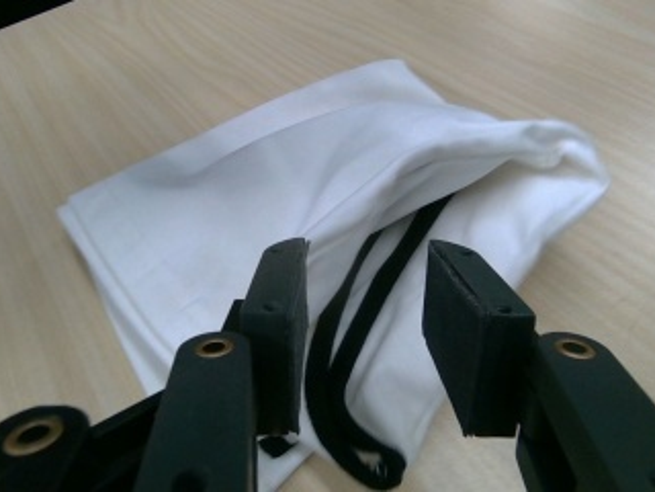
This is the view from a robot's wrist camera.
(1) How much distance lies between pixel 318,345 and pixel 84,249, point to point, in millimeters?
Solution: 112 millimeters.
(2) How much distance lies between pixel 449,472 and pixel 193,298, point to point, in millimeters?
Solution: 110 millimeters.
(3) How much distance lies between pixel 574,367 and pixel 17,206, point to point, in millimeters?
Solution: 291 millimeters.
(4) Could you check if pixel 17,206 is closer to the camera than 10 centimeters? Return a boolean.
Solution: False
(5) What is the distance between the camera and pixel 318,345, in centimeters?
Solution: 16.8 centimeters.
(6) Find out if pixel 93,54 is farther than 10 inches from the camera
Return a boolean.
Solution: True
